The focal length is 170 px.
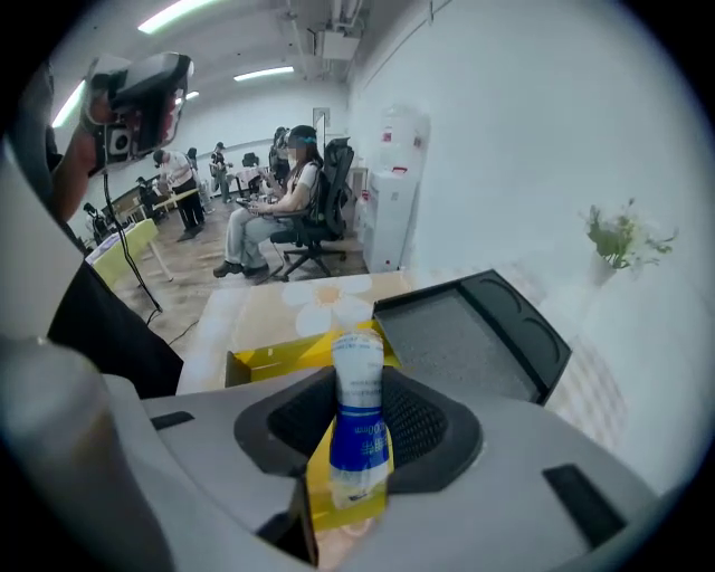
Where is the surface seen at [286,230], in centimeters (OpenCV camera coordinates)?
(-54.7, -41.0, 119.3)

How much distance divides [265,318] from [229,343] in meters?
0.070

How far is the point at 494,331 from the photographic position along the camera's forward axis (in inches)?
7.40

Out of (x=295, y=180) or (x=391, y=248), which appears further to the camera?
(x=391, y=248)

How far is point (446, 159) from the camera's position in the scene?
2.448 ft

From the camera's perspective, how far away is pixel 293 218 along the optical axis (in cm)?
102.7

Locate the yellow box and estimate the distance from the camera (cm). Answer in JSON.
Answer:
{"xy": [268, 363], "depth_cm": 20.1}

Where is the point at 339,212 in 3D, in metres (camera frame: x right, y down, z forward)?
(-0.153, -0.565, 1.260)

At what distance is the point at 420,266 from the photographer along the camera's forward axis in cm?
118.5

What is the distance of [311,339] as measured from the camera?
0.205 m

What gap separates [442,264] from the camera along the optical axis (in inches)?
36.55

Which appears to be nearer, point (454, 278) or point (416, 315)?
point (416, 315)

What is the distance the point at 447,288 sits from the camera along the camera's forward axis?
23.4 cm

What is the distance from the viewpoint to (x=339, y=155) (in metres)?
1.004

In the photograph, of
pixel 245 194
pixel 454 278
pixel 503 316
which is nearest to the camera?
pixel 503 316

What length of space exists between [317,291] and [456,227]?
81.5cm

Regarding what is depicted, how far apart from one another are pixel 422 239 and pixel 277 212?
101.2 cm

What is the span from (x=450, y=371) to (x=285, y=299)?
0.904ft
